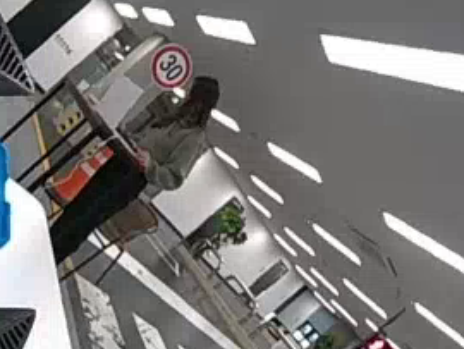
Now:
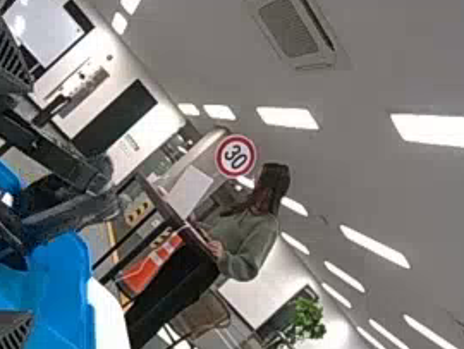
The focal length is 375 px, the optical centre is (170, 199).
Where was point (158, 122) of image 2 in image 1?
[93, 23]
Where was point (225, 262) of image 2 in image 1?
[152, 171]
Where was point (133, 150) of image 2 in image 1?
[65, 53]
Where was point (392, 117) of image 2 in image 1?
[322, 38]
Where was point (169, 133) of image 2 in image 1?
[104, 36]
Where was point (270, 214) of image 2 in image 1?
[199, 126]
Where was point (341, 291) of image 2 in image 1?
[263, 203]
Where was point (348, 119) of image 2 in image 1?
[282, 36]
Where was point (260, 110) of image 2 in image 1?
[199, 19]
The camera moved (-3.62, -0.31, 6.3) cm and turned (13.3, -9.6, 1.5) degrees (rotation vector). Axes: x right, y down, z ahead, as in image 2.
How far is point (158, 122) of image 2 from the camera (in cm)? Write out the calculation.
Same point in image 1: (93, 23)
Lens distortion: small
Corrected for the turn = (93, 23) rotated by (-13.3, 9.6, -1.5) degrees = (157, 124)
Shift in y = 124 − 122 = 2 px, too small to triangulate
Depth by eye ≈ 738.3 cm
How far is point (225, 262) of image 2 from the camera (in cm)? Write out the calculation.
Same point in image 1: (152, 171)
Lens distortion: small
Corrected for the turn = (152, 171) rotated by (-13.3, 9.6, -1.5) degrees = (216, 259)
Shift in x = 216 − 225 = -9 px, too small to triangulate
Depth by eye ≈ 186.7 cm
